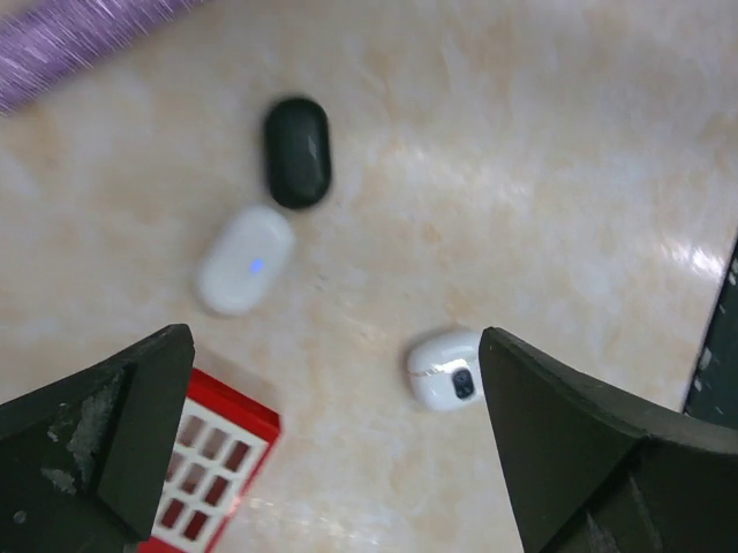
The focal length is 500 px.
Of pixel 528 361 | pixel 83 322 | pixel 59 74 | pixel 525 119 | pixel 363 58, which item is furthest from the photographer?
pixel 525 119

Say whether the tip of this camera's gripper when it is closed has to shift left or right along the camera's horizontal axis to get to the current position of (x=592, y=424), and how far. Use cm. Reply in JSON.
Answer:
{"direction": "right", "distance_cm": 5.0}

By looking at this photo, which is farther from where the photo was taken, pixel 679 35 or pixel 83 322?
pixel 679 35

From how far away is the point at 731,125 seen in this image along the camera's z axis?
36.0 centimetres

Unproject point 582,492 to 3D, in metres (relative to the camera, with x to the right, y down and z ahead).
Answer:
(0.037, 0.038, 0.089)

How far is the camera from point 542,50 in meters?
0.33

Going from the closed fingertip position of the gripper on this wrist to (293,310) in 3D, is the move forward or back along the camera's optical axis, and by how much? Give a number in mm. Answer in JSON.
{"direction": "forward", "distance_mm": 155}

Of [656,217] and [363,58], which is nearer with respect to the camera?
[363,58]

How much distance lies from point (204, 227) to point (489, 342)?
0.20 meters

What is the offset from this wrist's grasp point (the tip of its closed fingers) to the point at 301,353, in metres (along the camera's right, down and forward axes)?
(-0.031, 0.028, 0.156)

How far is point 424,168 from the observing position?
0.32 meters

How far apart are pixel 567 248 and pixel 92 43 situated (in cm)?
30.8

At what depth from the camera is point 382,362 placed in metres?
0.32

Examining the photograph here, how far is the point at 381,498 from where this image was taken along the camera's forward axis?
317 mm

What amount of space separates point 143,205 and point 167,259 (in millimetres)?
35

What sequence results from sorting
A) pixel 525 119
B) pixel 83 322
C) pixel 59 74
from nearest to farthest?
pixel 59 74, pixel 83 322, pixel 525 119

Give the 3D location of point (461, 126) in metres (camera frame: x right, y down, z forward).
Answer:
(0.058, -0.096, 0.322)

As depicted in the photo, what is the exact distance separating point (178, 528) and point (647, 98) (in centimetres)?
39.6

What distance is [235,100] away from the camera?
29.4 cm

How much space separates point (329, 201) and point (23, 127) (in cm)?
18.2

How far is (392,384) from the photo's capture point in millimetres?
317

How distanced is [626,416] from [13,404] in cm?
10.9

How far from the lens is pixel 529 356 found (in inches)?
4.95

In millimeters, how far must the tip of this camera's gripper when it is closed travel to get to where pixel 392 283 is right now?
169

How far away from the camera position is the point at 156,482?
12.1 centimetres

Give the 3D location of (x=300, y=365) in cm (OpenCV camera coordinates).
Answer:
(-4.3, 5.5, 30.5)
